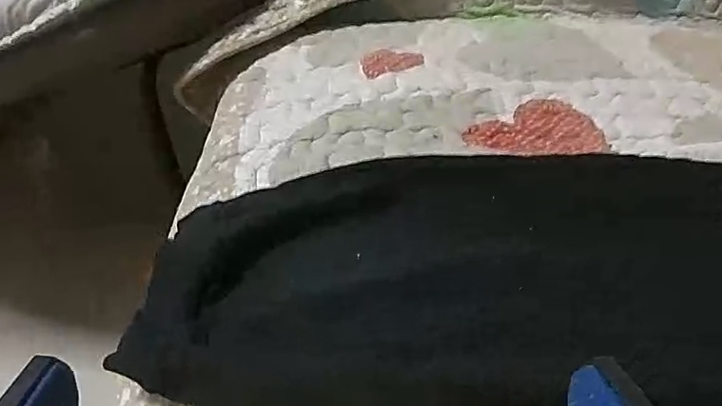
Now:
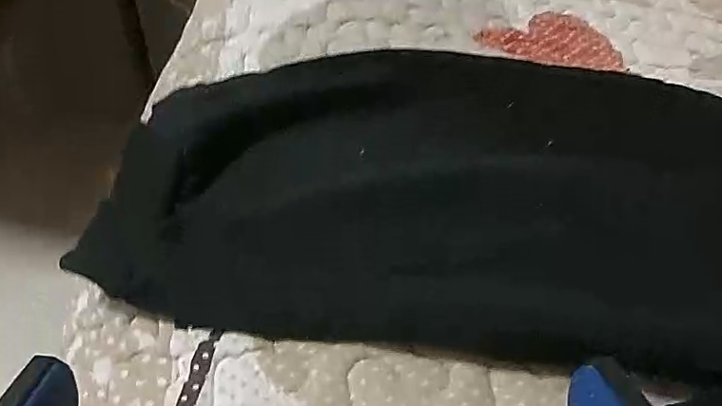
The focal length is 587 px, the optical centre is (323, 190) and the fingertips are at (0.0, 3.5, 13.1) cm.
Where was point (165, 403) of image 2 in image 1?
out of view
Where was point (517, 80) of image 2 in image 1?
[498, 173]
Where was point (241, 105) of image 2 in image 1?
[255, 218]
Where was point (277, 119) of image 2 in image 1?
[288, 228]
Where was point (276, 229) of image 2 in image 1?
[286, 328]
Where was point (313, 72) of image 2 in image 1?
[317, 184]
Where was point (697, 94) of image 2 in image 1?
[675, 161]
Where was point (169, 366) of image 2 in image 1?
out of view
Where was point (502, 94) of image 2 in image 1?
[485, 188]
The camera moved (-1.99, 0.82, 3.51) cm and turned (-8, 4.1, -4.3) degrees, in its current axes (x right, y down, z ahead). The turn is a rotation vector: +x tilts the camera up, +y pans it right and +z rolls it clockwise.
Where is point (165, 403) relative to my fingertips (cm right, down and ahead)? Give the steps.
Match in image 1: out of view, so can't triangulate
Depth ≈ 19.0 cm
Right of the camera ≈ -5.5 cm
Down from the camera ≈ 7.4 cm
Offset = (right, down, depth) - fingertips = (-5.5, 7.4, 19.0) - (0.0, 3.5, 13.1) = (-5.5, 3.9, 5.9) cm
Between the fingers? no
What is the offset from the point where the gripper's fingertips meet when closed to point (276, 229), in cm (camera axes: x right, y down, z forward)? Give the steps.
Match in image 1: (286, 328)
Lens distortion: small
Corrected for the turn = (286, 328) rotated by (8, -4.1, 4.3) degrees = (238, 240)
Shift in x = 238 - 276 = -38 px
Pixels from centre = 238 - 323 = -85 px
Depth = (focal length * move right - pixels from centre * move ahead) / shift = (587 * (-1.99) - (-85) * 3.51) / (-38) = (-1168.13 - (-298.35)) / (-38) = -869.78 / (-38) = 22.9 cm
Right of the camera = (x - centre x) * depth / focal length = (276 - 323) * 22.9 / 587 = -1.8 cm
Down from the camera = (y - centre y) * depth / focal length = (229 - 190) * 22.9 / 587 = 1.5 cm
Offset = (right, down, depth) - fingertips = (-1.8, 1.5, 22.9) - (0.0, 3.5, 13.1) = (-1.8, -2.0, 9.8) cm
Between the fingers? no
